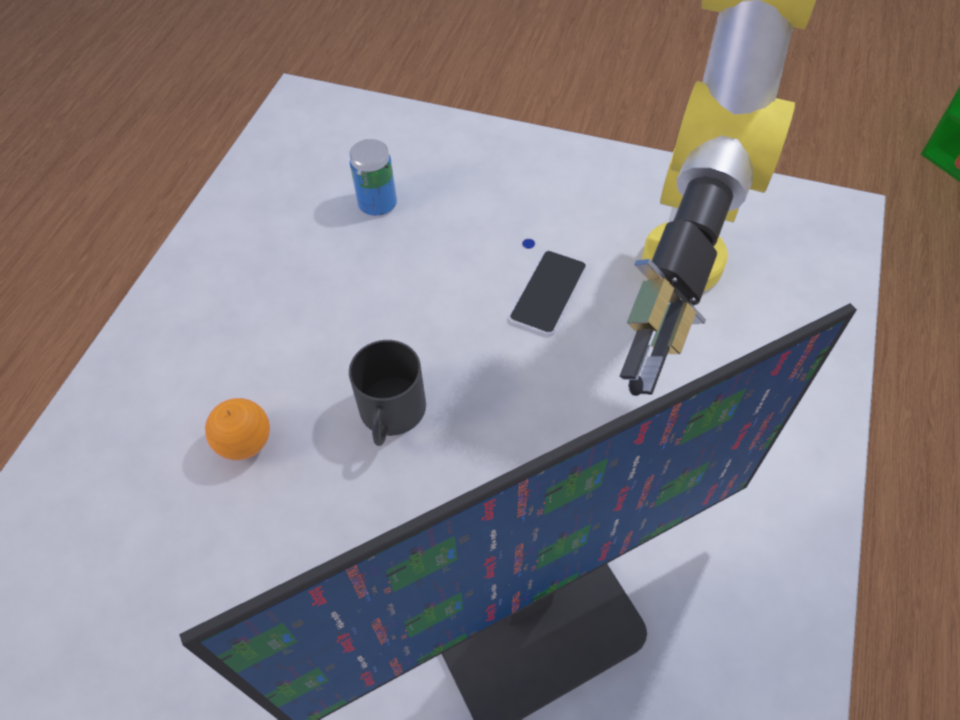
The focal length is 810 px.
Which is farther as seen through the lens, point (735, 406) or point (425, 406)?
point (425, 406)

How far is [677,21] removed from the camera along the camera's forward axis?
2807 mm

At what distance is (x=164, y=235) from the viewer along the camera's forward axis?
2.298 metres

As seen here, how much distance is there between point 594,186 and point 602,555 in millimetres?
682

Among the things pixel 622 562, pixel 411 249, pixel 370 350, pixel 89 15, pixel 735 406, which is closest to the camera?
pixel 735 406

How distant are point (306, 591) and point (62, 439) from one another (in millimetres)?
698

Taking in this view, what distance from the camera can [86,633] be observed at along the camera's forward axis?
3.055ft

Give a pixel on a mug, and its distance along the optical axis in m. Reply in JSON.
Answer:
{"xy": [388, 379], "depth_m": 1.110}

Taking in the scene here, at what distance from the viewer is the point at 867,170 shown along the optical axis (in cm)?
239.2

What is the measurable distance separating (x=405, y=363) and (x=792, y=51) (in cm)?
225.0

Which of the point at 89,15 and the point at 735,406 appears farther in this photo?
the point at 89,15

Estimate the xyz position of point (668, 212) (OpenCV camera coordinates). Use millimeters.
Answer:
(298, -234, 1277)

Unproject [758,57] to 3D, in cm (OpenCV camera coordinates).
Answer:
(26.8, -29.1, 77.7)

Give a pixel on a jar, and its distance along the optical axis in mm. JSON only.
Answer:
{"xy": [373, 177], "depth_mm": 1208}

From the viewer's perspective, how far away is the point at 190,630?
1.666 feet

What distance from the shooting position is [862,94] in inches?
101.56

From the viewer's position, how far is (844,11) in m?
2.822

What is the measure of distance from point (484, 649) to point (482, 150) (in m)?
0.819

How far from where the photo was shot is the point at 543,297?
1178 mm
